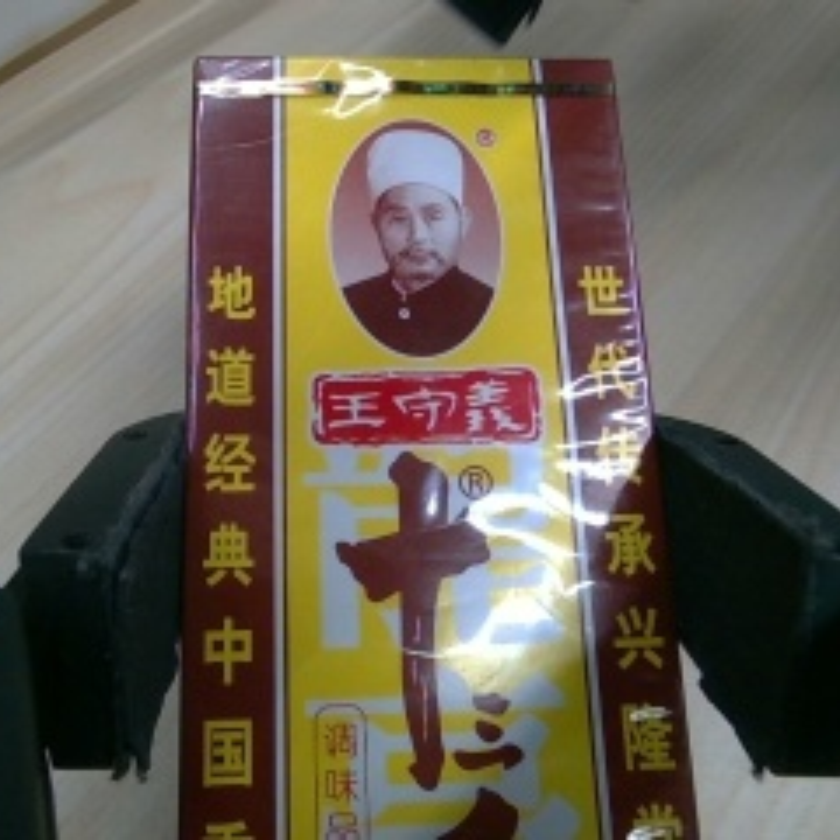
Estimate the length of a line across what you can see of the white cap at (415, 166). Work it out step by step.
True span ≈ 1.1 cm
Endpoints: (369, 166), (460, 166)
Apparent span = 460 - 369 = 91 px
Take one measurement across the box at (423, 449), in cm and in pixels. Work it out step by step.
True span ≈ 5.0 cm
Endpoints: (190, 449), (652, 449)
Apparent span = 652 - 190 = 462 px
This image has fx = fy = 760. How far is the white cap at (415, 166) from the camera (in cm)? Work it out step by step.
Depth = focal length * true span / apparent span = 760 * 1.1 / 91 = 9.2 cm
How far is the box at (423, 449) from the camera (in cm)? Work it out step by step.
Depth = focal length * true span / apparent span = 760 * 5.0 / 462 = 8.2 cm
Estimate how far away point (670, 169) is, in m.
0.194
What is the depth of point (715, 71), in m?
0.211
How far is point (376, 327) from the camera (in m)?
0.085
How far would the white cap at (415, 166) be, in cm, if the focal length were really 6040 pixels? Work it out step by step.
Depth = focal length * true span / apparent span = 6040 * 1.1 / 91 = 73.0 cm
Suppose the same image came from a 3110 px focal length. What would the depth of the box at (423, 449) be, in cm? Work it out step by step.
Depth = focal length * true span / apparent span = 3110 * 5.0 / 462 = 33.7 cm
